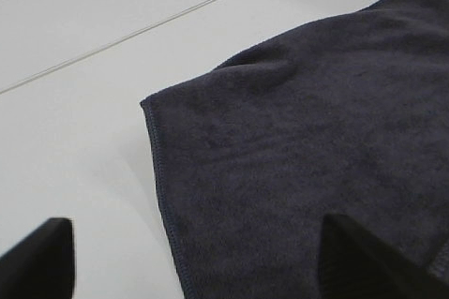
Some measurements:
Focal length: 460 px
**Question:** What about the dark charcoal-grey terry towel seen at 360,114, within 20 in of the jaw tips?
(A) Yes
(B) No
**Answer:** A

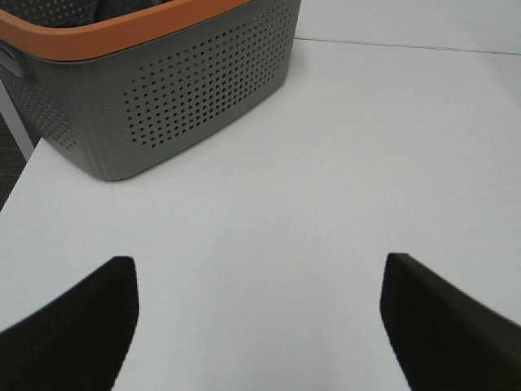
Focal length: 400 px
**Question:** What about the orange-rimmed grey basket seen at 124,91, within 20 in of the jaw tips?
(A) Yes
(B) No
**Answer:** A

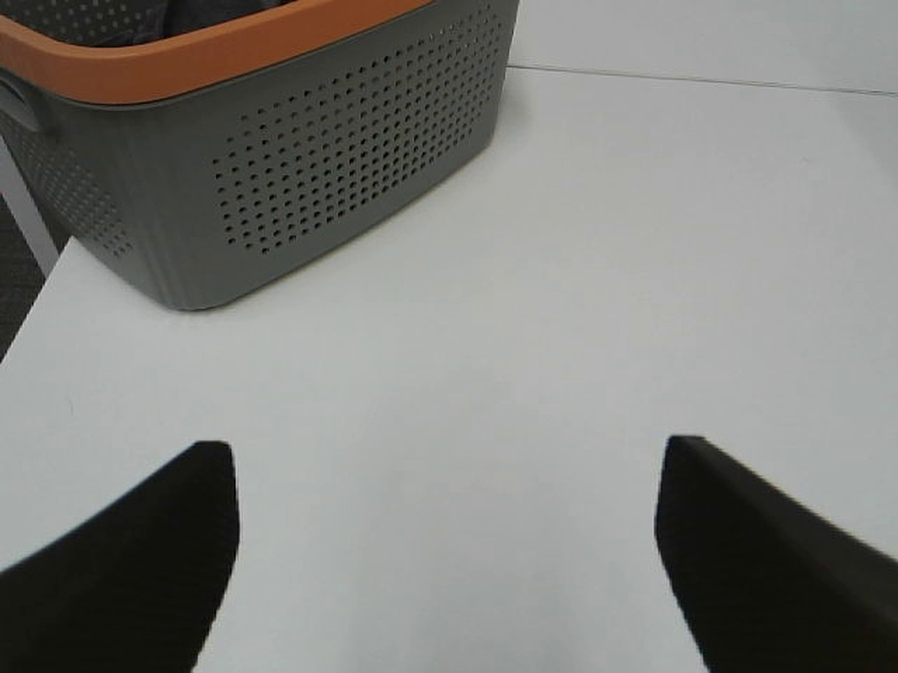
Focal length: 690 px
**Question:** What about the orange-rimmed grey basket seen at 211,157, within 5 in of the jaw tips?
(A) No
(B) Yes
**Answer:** A

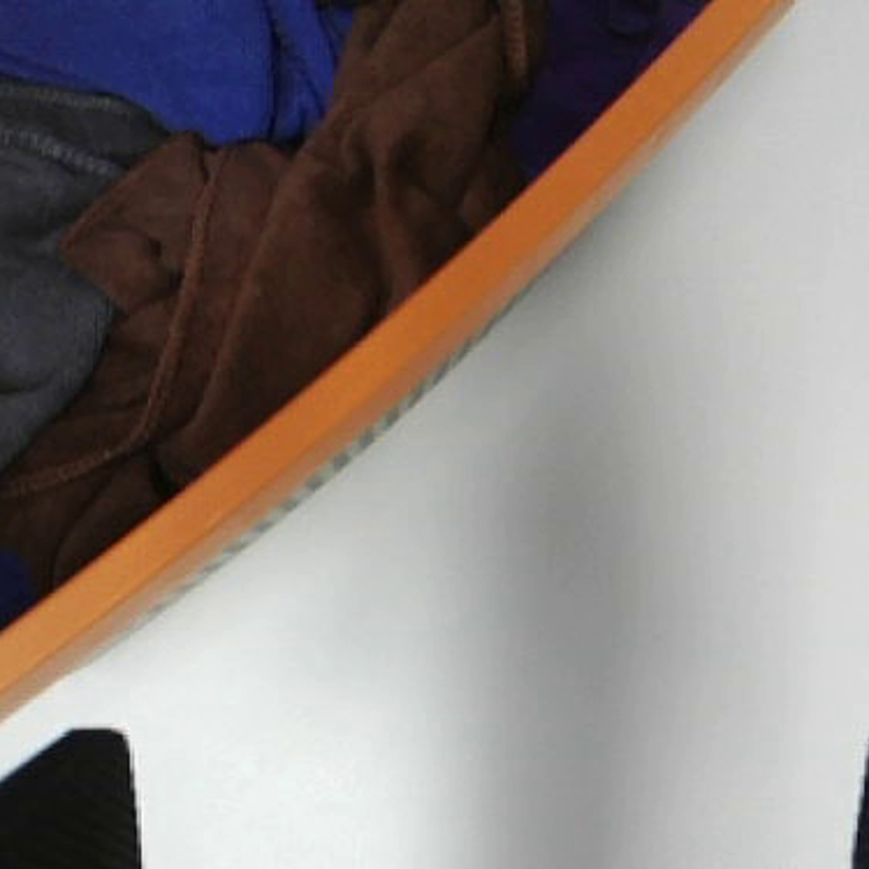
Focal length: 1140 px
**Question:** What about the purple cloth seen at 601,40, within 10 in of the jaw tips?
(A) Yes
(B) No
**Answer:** B

